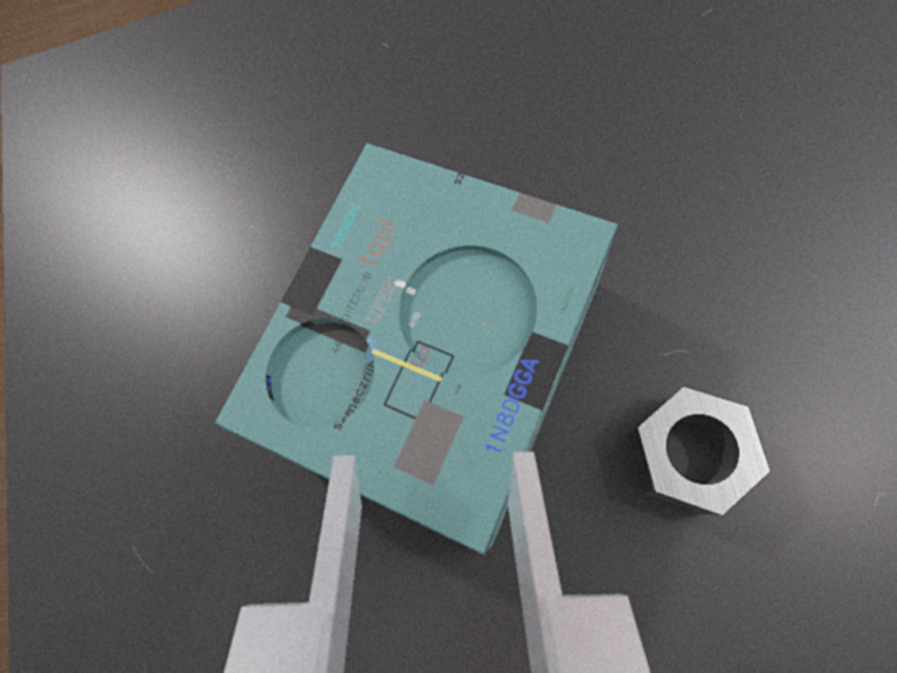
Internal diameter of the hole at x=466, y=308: 5 centimetres
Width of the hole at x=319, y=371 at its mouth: 4 centimetres
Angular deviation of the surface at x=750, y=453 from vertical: 90 deg
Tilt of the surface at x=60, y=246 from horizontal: 0 deg
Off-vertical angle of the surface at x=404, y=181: 90 deg
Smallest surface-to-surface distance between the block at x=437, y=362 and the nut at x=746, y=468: 3 centimetres
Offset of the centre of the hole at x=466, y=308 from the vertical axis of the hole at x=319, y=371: 5 centimetres
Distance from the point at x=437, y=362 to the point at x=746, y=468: 11 centimetres
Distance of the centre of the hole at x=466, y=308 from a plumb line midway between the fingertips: 6 centimetres
